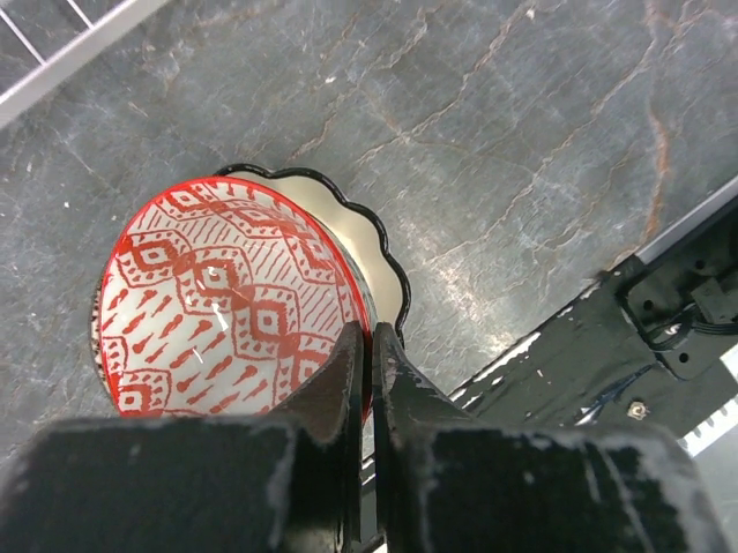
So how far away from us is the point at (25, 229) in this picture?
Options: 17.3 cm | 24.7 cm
24.7 cm
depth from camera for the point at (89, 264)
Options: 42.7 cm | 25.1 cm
25.1 cm
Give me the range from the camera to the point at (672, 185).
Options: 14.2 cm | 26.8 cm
26.8 cm
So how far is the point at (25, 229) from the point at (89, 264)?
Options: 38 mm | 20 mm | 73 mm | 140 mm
38 mm
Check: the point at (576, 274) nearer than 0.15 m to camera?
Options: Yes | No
No
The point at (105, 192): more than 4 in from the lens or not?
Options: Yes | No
Yes
